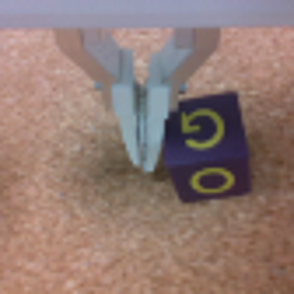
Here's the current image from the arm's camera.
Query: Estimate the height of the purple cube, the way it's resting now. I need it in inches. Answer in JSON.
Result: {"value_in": 1.6}
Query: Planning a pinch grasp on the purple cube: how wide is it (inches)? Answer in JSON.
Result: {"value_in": 1.3}
